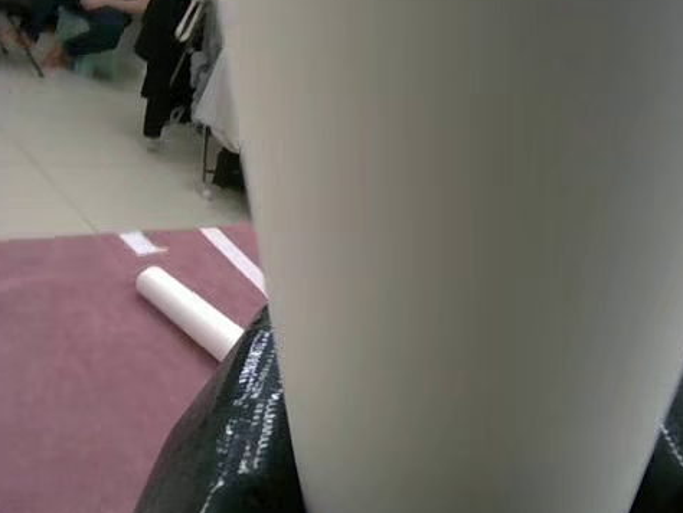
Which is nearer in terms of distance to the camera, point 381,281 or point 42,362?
point 381,281

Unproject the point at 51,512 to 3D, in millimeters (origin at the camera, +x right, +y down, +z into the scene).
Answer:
(-148, 131, 312)

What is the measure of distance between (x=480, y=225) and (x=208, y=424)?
0.119 ft

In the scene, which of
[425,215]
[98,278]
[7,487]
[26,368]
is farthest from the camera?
[98,278]

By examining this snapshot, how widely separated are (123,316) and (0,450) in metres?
0.15

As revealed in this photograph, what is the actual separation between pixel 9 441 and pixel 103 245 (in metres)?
0.25

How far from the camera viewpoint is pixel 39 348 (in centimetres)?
42.0

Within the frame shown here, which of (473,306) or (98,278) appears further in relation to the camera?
(98,278)

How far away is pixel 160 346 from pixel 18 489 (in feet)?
0.49

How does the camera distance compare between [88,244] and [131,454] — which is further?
[88,244]

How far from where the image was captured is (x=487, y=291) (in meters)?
0.05

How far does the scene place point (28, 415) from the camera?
364mm

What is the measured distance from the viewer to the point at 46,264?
1.675 ft

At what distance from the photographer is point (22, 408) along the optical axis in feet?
1.21

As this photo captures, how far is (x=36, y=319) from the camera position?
44.5 cm

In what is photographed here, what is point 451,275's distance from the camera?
51 mm

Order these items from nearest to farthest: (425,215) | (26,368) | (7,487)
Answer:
(425,215) < (7,487) < (26,368)

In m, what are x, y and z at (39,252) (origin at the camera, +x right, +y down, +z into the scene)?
(-0.258, -0.003, 0.523)

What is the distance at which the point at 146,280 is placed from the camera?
499 millimetres

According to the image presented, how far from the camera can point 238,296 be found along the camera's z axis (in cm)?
54.3

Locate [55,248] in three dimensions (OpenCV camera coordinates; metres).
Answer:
(-0.250, -0.007, 0.535)

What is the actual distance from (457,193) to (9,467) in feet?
1.18
